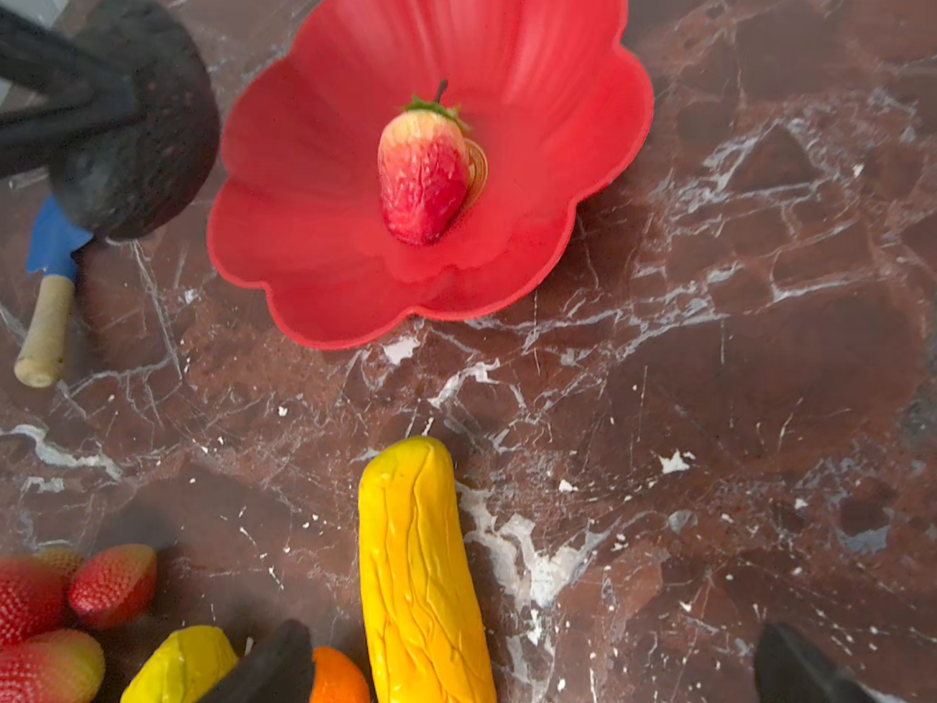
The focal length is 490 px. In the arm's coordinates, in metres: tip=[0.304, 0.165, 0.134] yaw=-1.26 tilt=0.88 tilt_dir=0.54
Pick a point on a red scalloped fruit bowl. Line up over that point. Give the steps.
Red scalloped fruit bowl: at (506, 23)
Going straight down, the gripper lands at: (604, 606)
Gap right in the image ~ -0.035 m
Gap up in the image ~ 0.309 m
Image right, in the arm's axes = (cos(yaw), sin(yaw)) = (cos(-1.26), sin(-1.26)) = (0.306, -0.952)
Image up, in the arm's axes = (-sin(yaw), cos(yaw)) = (0.952, 0.306)
Move = gap right * image right + gap up * image up = -0.035 * (0.306, -0.952) + 0.309 * (0.952, 0.306) = (0.283, 0.128) m
Target = tip + move = (0.304, 0.165) + (0.283, 0.128) = (0.587, 0.293) m
Length of the move = sqrt(0.283**2 + 0.128**2) = 0.311 m
Lined up before the move (within 0.02 m)? 0.311 >= 0.02, so no
